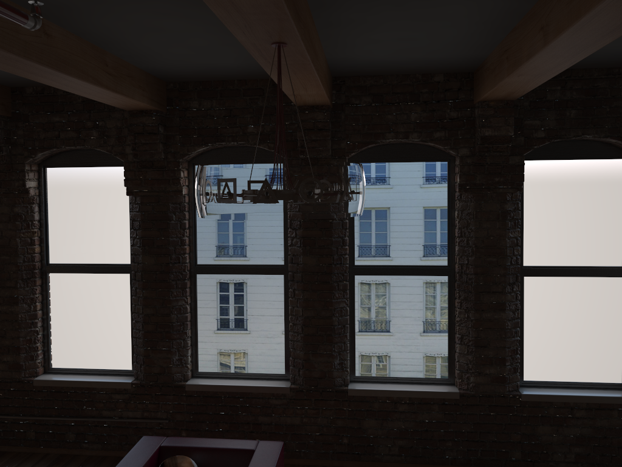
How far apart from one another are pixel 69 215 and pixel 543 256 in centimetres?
437

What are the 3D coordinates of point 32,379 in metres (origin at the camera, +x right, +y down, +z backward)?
(-2.61, 1.60, -5.04)

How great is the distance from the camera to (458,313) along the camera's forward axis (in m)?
4.66

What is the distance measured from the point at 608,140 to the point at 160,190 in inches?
152

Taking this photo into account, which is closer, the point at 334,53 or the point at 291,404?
the point at 334,53

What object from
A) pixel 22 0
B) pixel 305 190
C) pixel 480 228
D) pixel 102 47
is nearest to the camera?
pixel 305 190

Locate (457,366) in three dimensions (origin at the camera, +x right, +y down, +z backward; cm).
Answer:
(127, 138, -469)

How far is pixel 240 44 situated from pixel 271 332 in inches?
103

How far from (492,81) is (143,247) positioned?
10.7 ft

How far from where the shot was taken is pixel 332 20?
305 centimetres

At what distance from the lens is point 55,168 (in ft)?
16.8

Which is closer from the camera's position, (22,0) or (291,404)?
(22,0)

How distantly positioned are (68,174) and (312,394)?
3066mm

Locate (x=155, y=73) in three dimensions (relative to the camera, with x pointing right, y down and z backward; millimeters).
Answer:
(-1268, -1100, -4380)

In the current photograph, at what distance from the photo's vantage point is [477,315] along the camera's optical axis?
15.0 feet

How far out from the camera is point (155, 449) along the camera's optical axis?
151 inches

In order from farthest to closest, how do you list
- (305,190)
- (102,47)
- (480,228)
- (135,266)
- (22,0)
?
(135,266) > (480,228) > (102,47) > (22,0) > (305,190)

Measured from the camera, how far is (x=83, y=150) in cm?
506

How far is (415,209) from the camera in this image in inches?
188

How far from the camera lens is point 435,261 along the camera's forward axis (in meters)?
4.79

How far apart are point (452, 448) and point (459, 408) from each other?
0.35 metres

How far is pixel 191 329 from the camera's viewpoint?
5.01 metres
